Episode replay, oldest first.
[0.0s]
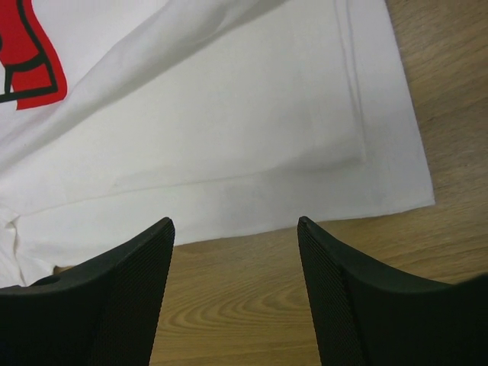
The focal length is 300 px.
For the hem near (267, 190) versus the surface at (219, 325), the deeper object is the surface at (219, 325).
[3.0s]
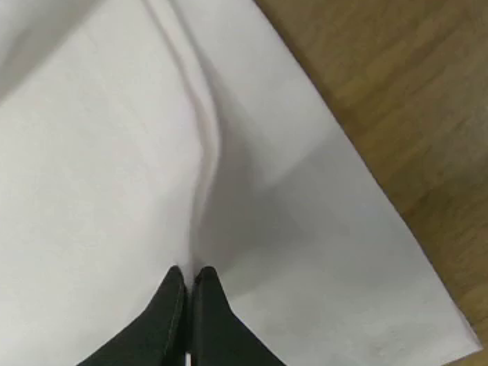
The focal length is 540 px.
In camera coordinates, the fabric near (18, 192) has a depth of 17.3cm.
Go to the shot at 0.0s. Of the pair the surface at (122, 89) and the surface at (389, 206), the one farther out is the surface at (122, 89).
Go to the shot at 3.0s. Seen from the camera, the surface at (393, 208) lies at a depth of 14.6cm.
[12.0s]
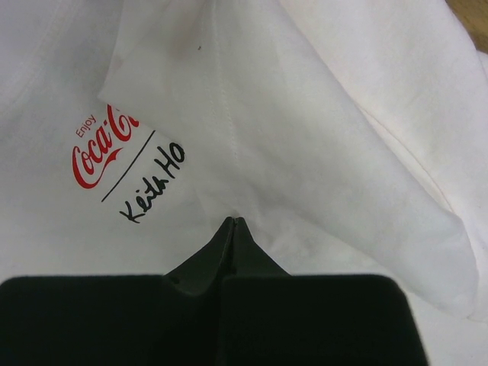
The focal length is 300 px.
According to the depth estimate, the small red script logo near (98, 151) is 14.4cm from the camera.
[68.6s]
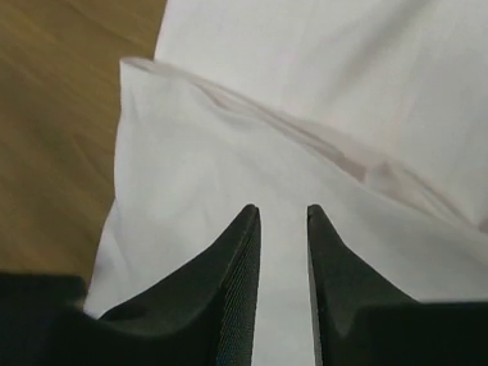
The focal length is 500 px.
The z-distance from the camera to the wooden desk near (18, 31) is 39.6cm.
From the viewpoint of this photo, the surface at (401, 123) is 20.3cm away.
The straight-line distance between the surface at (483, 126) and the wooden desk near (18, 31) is 35.2cm.
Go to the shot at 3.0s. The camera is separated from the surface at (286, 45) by 13.9cm.
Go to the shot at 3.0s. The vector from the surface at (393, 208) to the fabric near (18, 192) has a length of 11.6cm.
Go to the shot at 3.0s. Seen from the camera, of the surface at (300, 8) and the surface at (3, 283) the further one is the surface at (3, 283).
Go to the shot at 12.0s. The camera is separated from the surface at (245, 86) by 12.1cm.
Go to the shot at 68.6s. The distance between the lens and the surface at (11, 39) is 40.2cm.
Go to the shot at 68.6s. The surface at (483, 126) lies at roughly 18.1cm from the camera.
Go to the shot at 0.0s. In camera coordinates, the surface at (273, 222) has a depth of 21.5cm.
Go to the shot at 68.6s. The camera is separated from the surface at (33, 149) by 39.6cm.
